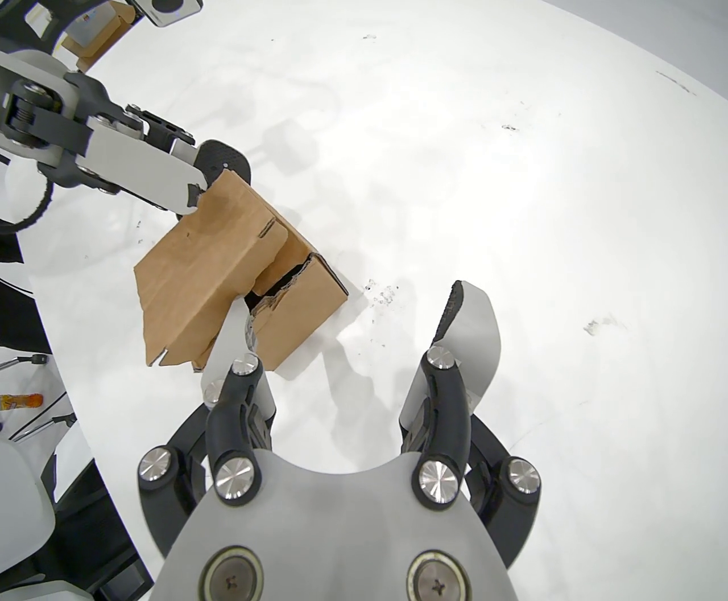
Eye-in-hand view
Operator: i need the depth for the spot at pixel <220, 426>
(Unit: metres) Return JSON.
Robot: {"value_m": 0.073}
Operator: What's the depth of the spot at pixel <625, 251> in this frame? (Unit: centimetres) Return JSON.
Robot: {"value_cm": 16.3}
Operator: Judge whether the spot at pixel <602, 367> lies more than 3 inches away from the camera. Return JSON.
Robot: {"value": true}
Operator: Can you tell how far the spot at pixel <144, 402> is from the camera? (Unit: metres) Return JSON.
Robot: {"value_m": 0.226}
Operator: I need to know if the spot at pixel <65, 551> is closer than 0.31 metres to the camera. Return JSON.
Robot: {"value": false}
